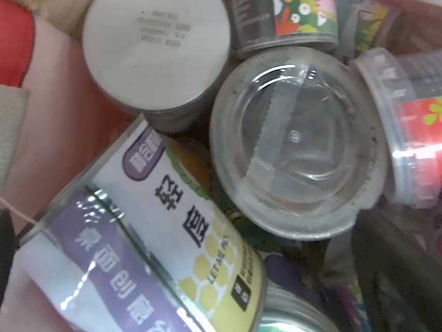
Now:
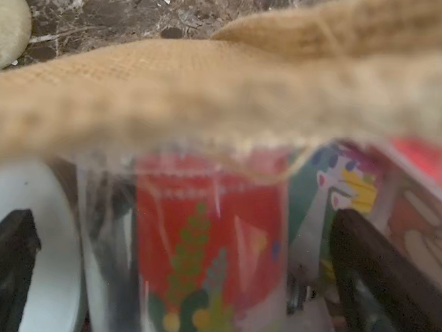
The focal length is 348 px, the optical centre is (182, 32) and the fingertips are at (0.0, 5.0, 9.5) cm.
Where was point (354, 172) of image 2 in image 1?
[374, 5]
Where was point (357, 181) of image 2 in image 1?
[375, 8]
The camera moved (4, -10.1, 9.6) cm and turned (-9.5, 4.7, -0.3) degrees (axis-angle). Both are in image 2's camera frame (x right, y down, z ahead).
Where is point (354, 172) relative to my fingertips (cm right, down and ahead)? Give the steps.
Match in image 1: (374, 5)
Lens distortion: small
With the camera's turn undone = (374, 5) rotated by (9.5, -4.7, 0.3) degrees = (343, -51)
Shift in y = -51 − 172 = -223 px
Pixels from centre = -51 − 32 = -83 px
Depth = (focal length × move down − pixels from centre × move ahead) / shift = (348 × (-10.1) − (-83) × 9.6) / (-223) = (-3514.8 − (-796.8)) / (-223) = -2718 / (-223) = 12.2 cm
Right of the camera ≈ 6.1 cm
Down from the camera ≈ 4.6 cm
From the fingertips = (right, down, depth) − fingertips = (6.1, 4.6, 12.2) − (0.0, 5.0, 9.5) = (6.1, -0.4, 2.7) cm
Between the fingers? no
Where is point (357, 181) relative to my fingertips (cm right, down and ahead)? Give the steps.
Match in image 1: (375, 8)
Lens distortion: small
With the camera's turn undone = (375, 8) rotated by (9.5, -4.7, 0.3) degrees = (344, -48)
Shift in y = -48 − 181 = -229 px
Pixels from centre = -48 − 32 = -80 px
Depth = (focal length × move down − pixels from centre × move ahead) / shift = (348 × (-10.1) − (-80) × 9.6) / (-229) = (-3514.8 − (-768)) / (-229) = -2746.8 / (-229) = 12.0 cm
Right of the camera ≈ 6.1 cm
Down from the camera ≈ 4.8 cm
From the fingertips = (right, down, depth) − fingertips = (6.1, 4.8, 12.0) − (0.0, 5.0, 9.5) = (6.1, -0.2, 2.5) cm
Between the fingers? no
